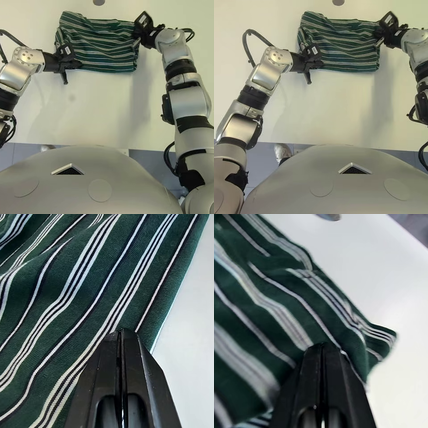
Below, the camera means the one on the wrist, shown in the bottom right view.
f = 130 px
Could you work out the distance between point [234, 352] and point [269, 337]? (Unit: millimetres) That's roughly 21 millimetres.
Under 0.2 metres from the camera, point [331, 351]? yes
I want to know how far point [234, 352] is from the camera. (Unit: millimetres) Approximately 84 millimetres.
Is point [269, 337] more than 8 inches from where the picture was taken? no
